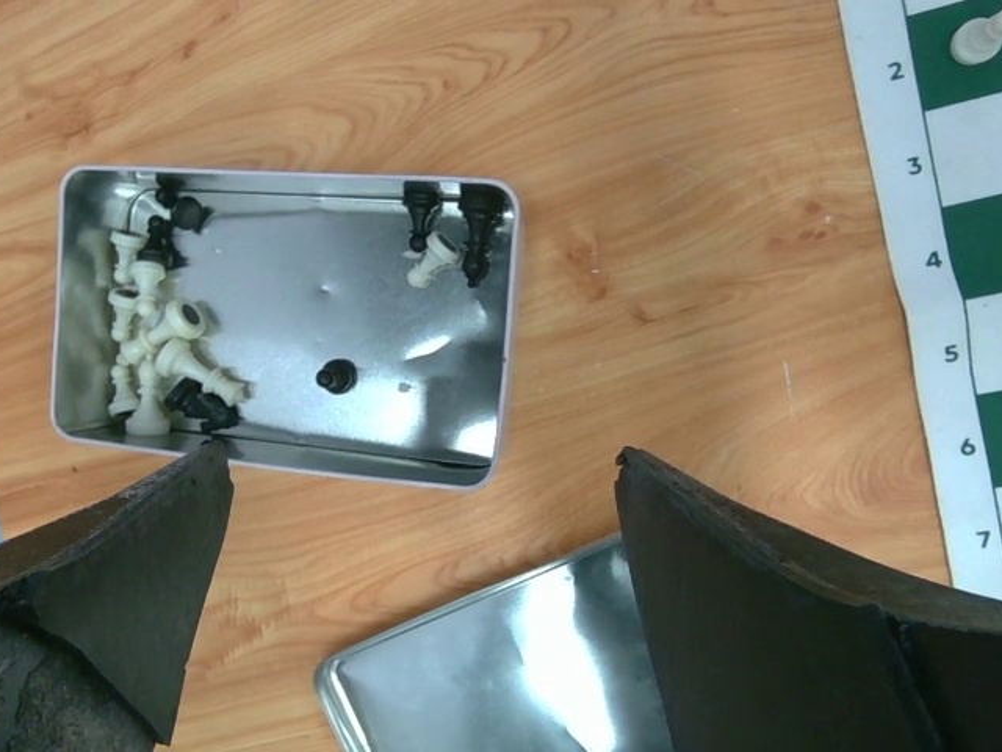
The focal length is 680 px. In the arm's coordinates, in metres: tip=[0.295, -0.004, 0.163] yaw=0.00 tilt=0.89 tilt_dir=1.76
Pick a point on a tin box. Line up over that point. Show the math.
Tin box: pixel (465, 392)
Where the gripper would land: (490, 422)
Gap right in the picture ≈ -0.016 m
Gap up in the picture ≈ 0.010 m
Picture right, in the arm's axes = (cos(yaw), sin(yaw)) = (cos(0.00), sin(0.00)) = (1.000, 0.000)
Picture up, in the arm's axes = (-sin(yaw), cos(yaw)) = (0.000, 1.000)
Move = gap right × picture right + gap up × picture up = -0.016 × (1.000, 0.000) + 0.010 × (0.000, 1.000) = (-0.016, 0.010) m
Target = tip + move = (0.295, -0.004) + (-0.016, 0.010) = (0.279, 0.006) m
Distance to move = √((-0.016)² + 0.010²) = 0.019 m
Already lined up (within 0.02 m)? 0.019 < 0.02, so yes
